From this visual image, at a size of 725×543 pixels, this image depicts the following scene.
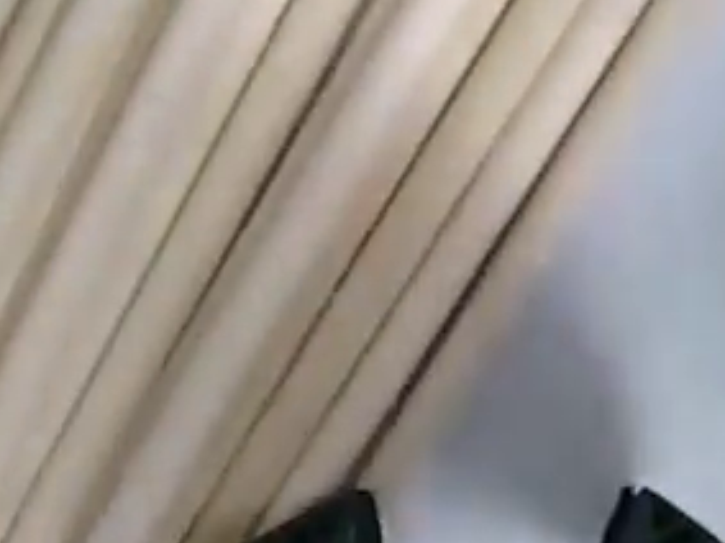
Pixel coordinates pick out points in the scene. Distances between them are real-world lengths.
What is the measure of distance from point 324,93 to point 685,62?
0.040 metres

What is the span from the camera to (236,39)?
5.12 inches

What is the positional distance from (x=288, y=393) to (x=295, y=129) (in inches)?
1.22

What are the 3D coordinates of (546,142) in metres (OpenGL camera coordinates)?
(0.021, 0.015, -0.131)

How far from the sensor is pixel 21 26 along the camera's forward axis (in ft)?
0.433

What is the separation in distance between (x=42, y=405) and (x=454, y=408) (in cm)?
4.9

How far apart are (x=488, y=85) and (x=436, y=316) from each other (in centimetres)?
2.7

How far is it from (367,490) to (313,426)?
0.010 meters

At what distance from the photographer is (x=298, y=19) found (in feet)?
0.427

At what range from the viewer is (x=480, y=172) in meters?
0.132

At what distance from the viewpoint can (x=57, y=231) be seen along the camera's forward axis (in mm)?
135

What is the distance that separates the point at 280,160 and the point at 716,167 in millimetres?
49

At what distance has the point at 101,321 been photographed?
0.449 ft

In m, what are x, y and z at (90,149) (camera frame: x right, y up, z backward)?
(-0.030, 0.014, -0.133)

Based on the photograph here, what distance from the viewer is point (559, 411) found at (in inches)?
5.42

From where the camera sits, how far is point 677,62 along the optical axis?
0.129m

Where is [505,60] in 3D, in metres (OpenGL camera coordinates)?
(0.016, 0.023, -0.129)

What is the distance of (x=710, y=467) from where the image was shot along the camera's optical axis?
0.450ft
